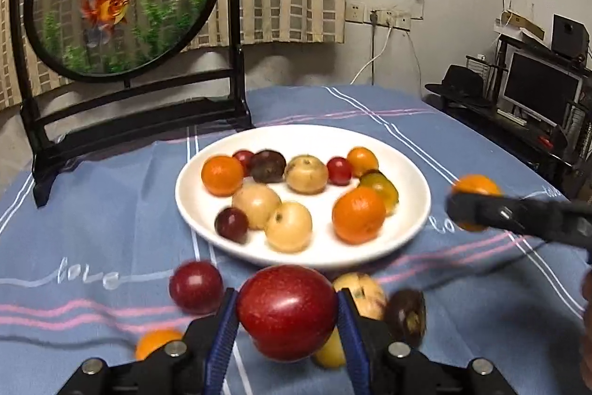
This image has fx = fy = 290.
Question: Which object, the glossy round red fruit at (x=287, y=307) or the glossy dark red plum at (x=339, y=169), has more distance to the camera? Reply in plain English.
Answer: The glossy dark red plum is the more distant one.

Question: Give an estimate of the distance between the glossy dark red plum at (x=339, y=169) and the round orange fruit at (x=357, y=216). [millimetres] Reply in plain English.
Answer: approx 96 mm

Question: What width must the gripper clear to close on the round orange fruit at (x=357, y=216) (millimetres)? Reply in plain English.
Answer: Best guess: 46 mm.

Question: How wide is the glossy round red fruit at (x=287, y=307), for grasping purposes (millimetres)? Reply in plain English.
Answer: roughly 38 mm

